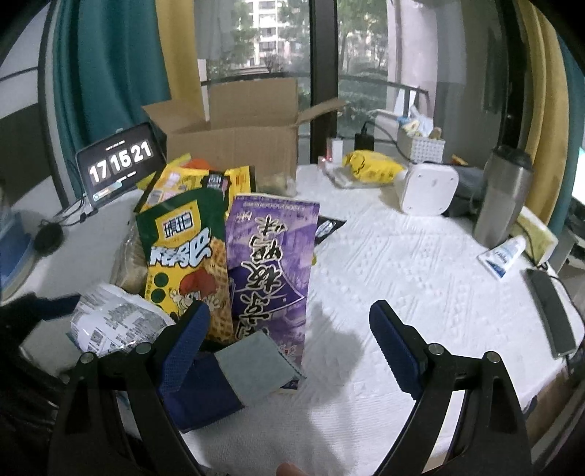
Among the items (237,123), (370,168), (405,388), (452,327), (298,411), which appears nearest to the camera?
(405,388)

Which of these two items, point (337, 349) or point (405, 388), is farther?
point (337, 349)

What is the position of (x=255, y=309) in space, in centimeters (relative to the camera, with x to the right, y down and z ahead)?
(-2.9, 6.0, 18.9)

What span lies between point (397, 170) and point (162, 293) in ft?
1.45

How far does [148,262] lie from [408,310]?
26.0 cm

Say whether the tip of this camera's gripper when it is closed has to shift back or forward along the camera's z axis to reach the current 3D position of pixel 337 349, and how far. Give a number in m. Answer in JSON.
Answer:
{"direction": "forward", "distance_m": 0.042}

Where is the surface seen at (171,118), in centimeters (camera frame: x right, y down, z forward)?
(-28.6, -29.2, 43.5)

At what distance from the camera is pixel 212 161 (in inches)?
15.58

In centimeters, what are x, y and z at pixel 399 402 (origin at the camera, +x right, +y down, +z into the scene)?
(8.3, 12.3, 12.3)

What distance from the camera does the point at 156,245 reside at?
0.20 metres

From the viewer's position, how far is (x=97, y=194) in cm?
41.2

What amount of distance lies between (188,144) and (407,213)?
0.43m

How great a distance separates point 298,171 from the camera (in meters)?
0.53

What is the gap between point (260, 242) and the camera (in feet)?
0.71

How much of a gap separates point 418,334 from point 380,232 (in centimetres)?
24.7

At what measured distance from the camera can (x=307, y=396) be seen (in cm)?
13.8

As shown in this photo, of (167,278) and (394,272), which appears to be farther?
(394,272)

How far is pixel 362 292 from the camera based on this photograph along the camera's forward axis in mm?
221

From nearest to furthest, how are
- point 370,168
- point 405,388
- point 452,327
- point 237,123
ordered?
point 405,388, point 452,327, point 370,168, point 237,123

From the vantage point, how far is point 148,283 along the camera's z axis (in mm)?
176

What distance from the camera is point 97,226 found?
0.37 metres

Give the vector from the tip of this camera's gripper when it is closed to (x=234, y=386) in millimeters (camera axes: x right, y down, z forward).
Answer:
(-40, 68, 4)

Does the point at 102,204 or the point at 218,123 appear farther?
the point at 218,123

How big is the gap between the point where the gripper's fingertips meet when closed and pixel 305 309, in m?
0.07

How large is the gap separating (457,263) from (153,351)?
0.32 meters

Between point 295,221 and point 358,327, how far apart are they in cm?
11.9

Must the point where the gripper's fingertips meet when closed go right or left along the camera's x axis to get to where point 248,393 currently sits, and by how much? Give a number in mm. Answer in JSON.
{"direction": "left", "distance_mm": 30}
